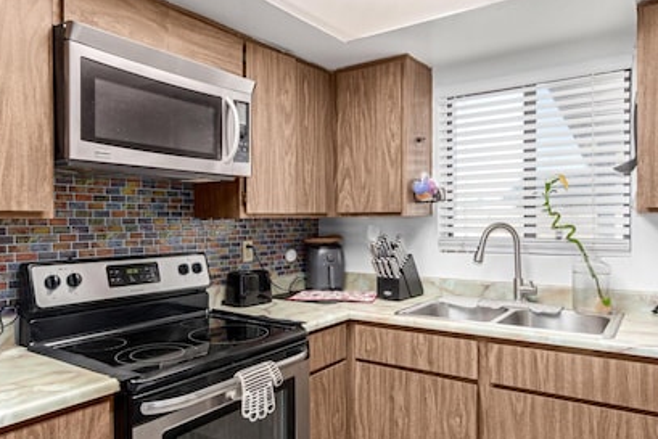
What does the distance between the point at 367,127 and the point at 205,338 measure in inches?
52.3

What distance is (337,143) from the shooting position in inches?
107

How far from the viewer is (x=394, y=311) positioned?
2.33 metres

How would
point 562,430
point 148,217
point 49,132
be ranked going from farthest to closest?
point 148,217
point 562,430
point 49,132

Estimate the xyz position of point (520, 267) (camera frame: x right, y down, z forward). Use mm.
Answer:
(890, 221, 2390)

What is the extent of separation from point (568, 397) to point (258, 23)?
6.06ft

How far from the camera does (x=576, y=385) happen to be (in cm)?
180

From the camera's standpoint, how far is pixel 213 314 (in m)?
2.27

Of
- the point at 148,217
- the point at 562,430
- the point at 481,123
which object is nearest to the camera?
the point at 562,430

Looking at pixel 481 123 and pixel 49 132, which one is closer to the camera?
pixel 49 132

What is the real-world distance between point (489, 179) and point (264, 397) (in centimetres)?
157

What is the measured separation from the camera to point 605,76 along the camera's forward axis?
2.27m

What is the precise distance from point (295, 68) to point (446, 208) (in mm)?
1072

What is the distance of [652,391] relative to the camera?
167 cm

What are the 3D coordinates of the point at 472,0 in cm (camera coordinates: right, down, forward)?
(54, -82, 190)

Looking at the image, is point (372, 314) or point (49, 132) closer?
point (49, 132)

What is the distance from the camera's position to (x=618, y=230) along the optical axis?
2271 mm

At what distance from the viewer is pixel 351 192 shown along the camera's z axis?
8.78 feet

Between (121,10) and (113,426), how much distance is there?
4.25 ft

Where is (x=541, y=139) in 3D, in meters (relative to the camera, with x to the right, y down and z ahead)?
(1.02, -0.39, 2.44)

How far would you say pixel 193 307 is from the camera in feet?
7.31

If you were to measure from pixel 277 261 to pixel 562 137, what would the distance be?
1572 millimetres
